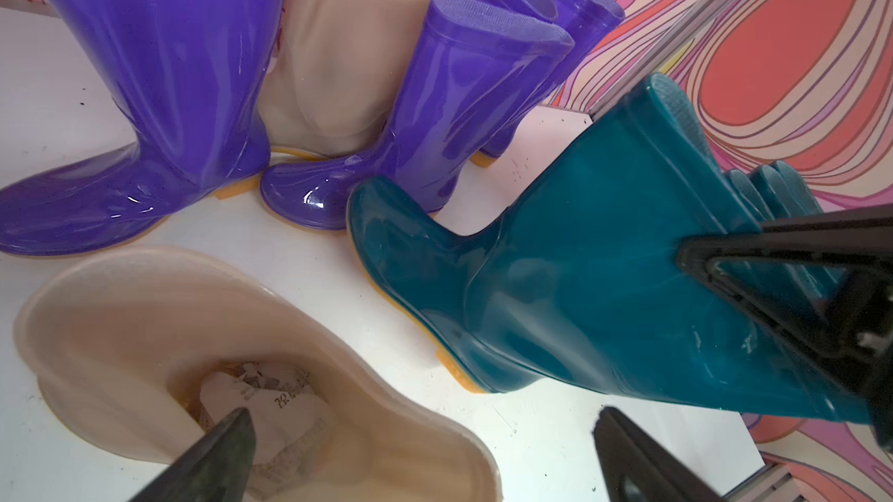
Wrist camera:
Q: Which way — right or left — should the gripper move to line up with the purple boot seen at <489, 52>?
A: Right.
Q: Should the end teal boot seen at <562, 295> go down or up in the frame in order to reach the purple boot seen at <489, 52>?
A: Up.
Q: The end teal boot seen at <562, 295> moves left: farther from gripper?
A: No.
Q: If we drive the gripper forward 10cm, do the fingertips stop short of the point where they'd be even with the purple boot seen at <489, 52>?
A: Yes.
